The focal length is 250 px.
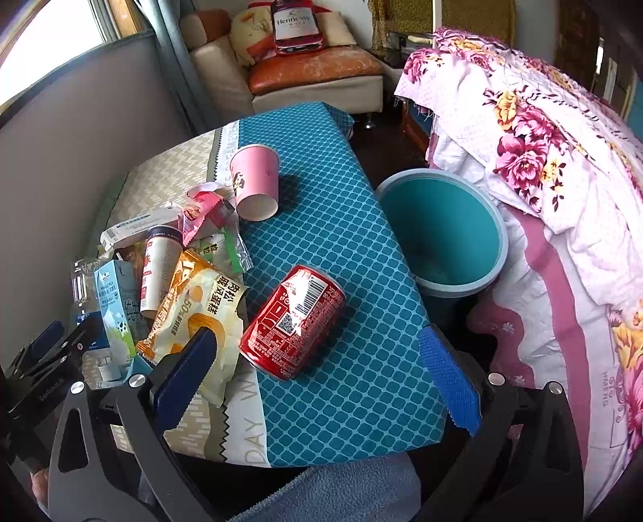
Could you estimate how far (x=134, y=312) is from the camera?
0.225m

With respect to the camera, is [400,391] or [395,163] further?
[395,163]

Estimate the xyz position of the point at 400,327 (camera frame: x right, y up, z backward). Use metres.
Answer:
(0.081, -0.065, -0.223)

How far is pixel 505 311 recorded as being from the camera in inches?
15.97

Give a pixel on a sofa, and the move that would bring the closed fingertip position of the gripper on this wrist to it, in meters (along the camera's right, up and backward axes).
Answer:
[306, 72], offset (-0.053, 0.893, -0.770)

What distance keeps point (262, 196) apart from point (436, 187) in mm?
321

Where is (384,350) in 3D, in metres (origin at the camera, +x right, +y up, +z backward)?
(0.063, -0.086, -0.215)

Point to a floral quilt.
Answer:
[543, 181]

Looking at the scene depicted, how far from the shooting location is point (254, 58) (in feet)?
3.351

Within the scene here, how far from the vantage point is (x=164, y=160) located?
473 mm

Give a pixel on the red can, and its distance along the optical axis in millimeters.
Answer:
(293, 321), 192 millimeters

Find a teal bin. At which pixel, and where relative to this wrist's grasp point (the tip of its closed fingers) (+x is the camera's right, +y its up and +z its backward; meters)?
[442, 229], offset (0.266, 0.100, -0.348)

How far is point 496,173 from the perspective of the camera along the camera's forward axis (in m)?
0.342

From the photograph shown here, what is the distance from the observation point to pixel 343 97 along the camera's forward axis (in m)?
1.012

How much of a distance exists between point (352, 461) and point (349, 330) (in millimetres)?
128

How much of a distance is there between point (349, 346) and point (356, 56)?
1.295 metres

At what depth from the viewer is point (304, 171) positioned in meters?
0.357

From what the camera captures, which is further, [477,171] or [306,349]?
[477,171]

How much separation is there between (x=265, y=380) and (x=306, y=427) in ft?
0.201

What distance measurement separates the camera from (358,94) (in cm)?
100.5

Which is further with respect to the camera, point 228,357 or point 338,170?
point 338,170
